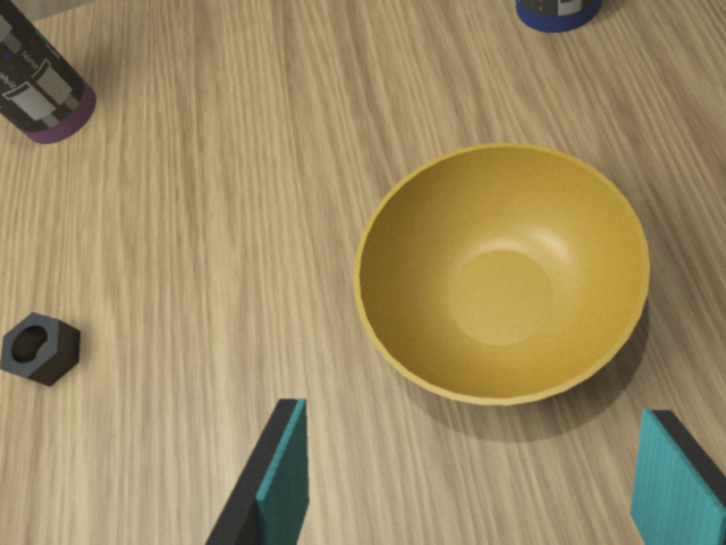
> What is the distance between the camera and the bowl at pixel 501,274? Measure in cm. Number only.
34.3
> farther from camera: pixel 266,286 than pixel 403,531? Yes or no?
Yes.
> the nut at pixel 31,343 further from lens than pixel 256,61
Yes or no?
No.
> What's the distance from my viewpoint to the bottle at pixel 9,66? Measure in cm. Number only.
43.7
